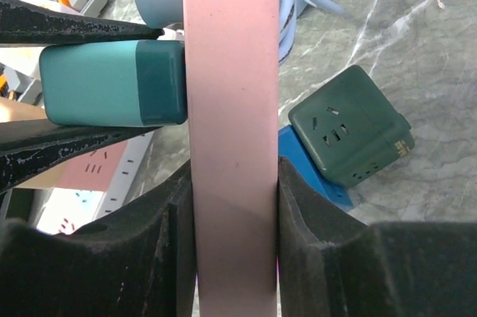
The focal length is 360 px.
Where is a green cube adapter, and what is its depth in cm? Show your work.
Pixel: (353, 130)
Edge pixels: (312, 158), (389, 102)
Apparent size = √((389 − 312)² + (158 − 102)²) = 95 px
Real size ≈ 5.7 cm
Depth = focal length × real size / apparent size = 360 × 5.7 / 95 = 21.6 cm
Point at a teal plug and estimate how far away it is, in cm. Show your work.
Pixel: (113, 82)
Edge pixels: (43, 88), (185, 81)
Apparent size = √((185 − 43)² + (88 − 81)²) = 142 px
Real size ≈ 4.5 cm
Depth = focal length × real size / apparent size = 360 × 4.5 / 142 = 11.4 cm
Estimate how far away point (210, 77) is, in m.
0.10
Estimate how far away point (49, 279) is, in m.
0.04
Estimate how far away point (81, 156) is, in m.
0.31
